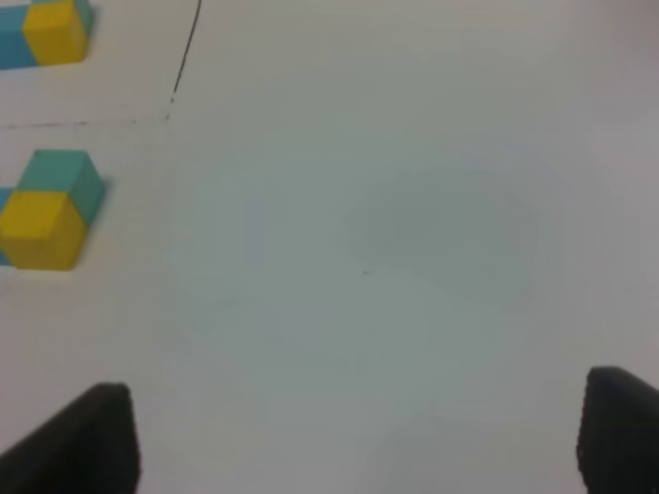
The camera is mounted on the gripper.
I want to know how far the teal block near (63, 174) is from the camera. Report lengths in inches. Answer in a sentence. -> Its depth is about 14.6 inches.
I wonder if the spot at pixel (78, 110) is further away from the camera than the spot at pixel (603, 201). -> Yes.
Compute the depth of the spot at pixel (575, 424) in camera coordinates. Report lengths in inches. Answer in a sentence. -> The camera is 11.2 inches from the spot at pixel (575, 424).
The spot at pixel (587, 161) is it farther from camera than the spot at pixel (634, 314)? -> Yes.
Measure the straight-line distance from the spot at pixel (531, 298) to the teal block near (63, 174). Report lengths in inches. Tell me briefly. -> Straight line: 10.9 inches.
